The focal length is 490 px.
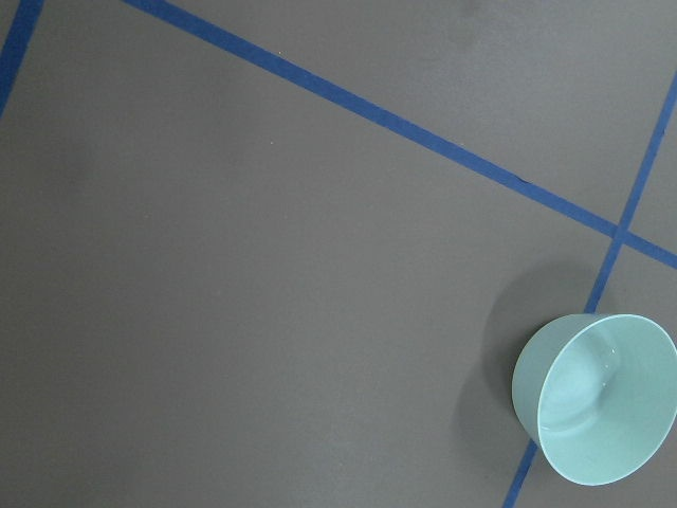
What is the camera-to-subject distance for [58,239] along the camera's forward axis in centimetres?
26.4

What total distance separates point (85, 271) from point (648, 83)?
0.394 m

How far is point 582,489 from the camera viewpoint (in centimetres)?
38.6

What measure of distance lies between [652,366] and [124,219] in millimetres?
367

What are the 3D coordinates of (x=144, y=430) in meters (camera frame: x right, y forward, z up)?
(-0.114, 0.289, -0.103)

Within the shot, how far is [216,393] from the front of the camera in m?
0.298

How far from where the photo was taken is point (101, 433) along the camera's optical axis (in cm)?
28.3

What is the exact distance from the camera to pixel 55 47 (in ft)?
0.826

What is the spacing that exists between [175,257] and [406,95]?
0.560ft

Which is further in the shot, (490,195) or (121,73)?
(490,195)

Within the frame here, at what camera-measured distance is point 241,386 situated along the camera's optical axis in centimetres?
30.2

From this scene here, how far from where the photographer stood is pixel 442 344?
33.6 cm

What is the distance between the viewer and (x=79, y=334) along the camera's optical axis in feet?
0.897

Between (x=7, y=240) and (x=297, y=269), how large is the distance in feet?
0.513

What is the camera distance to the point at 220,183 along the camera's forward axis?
0.927ft

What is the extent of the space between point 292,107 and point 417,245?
0.117 m

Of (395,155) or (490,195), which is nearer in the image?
(395,155)

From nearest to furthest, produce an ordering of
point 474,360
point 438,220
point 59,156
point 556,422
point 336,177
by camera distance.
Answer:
point 59,156
point 336,177
point 438,220
point 474,360
point 556,422

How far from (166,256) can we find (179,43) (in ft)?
0.384

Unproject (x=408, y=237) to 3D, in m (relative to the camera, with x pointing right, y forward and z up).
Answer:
(0.046, 0.318, 0.012)

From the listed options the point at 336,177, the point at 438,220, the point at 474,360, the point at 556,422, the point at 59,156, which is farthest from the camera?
the point at 556,422

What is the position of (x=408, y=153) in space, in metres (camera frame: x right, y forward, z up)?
(0.045, 0.311, 0.065)
